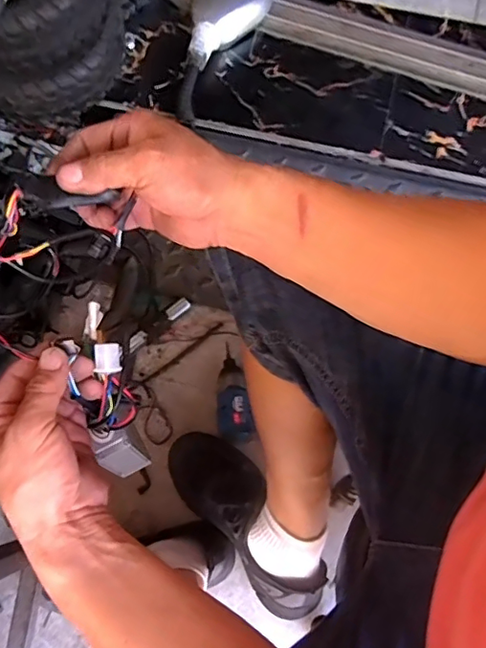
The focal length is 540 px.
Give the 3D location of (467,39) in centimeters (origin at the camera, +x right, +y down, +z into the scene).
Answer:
(34.0, -43.1, 95.0)

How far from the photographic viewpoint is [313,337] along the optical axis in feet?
1.55

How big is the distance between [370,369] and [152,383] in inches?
17.27

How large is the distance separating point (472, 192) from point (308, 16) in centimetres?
37.7

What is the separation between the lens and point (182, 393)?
0.82 metres

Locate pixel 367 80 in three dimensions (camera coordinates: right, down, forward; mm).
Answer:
(183, -362, 907)

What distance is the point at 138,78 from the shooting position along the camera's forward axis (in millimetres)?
893

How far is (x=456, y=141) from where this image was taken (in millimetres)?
891

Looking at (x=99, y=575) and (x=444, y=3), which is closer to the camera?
(x=99, y=575)

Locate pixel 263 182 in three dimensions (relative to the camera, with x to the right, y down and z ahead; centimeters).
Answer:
(1.2, -9.5, 39.6)

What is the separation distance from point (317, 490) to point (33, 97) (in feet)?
2.17

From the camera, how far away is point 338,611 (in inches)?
16.47

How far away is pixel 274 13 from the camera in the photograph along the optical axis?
92.7 centimetres

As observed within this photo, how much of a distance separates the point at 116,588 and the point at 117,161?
0.28 m

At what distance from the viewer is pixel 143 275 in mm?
823

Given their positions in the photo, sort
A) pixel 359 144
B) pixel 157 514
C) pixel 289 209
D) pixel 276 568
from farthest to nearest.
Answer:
pixel 359 144 → pixel 157 514 → pixel 276 568 → pixel 289 209

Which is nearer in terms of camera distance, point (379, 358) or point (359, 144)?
point (379, 358)

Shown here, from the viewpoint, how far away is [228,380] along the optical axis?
30.84 inches

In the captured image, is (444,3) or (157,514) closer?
(157,514)

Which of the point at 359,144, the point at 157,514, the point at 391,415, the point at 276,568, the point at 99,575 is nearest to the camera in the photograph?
the point at 99,575

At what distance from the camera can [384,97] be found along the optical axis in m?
0.90

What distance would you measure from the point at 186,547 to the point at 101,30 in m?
0.74

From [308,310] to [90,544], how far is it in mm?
258
